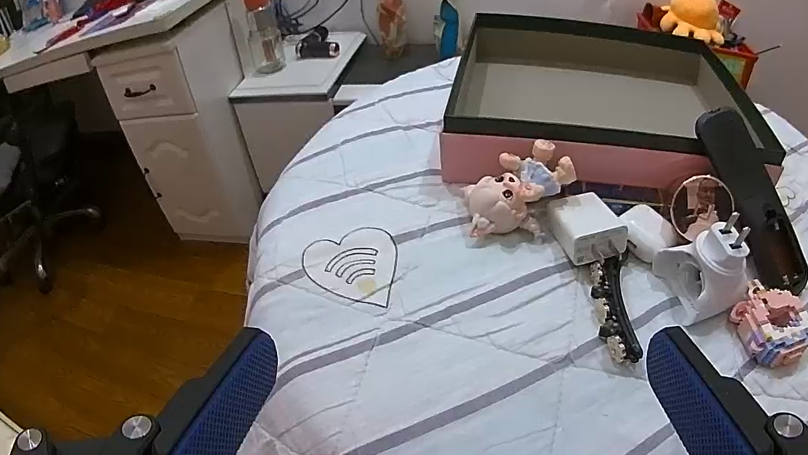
* **width of the white charger at pixel [583, 223] in scene:** 4.5 centimetres
* **the remote at pixel [736, 161] depth (from camera):** 28.0 centimetres
* **more distant of the white charger at pixel [583, 223] / the box at pixel [619, 99]:** The box
